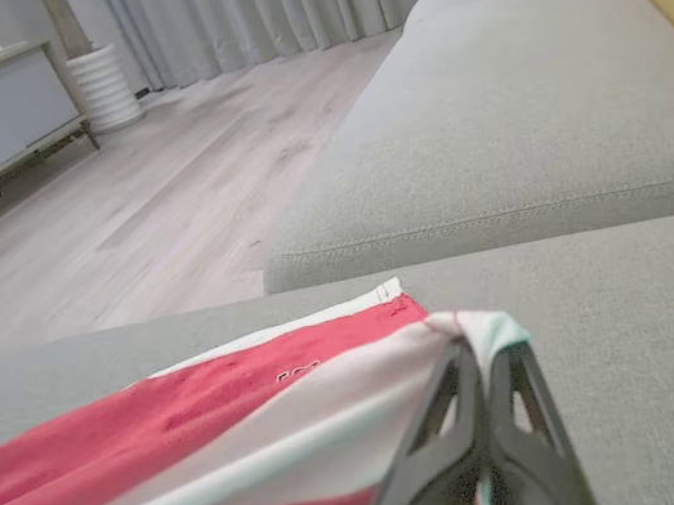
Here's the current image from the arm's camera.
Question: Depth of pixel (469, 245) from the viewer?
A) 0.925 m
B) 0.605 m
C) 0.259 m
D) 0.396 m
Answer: B

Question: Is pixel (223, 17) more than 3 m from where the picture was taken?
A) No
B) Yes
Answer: B

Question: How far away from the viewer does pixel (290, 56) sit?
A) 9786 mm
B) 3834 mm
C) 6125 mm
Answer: B

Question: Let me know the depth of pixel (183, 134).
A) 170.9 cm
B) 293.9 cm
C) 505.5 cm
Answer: B

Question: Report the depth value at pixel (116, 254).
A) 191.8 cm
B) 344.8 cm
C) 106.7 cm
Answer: A

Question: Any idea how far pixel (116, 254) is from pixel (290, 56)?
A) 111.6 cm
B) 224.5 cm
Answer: B

